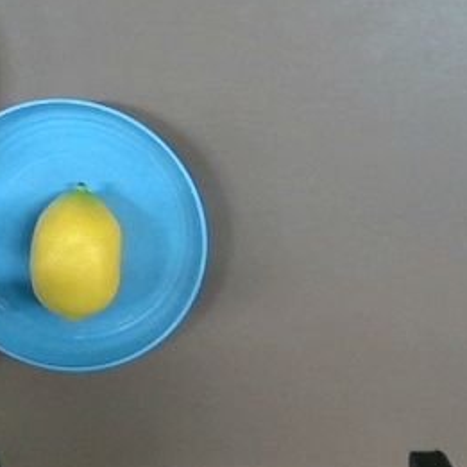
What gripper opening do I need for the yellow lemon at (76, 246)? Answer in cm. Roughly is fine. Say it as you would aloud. six centimetres
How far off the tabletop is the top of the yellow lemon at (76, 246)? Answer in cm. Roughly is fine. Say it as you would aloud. seven centimetres
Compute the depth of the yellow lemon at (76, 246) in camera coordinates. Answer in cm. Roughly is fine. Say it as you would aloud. forty-five centimetres
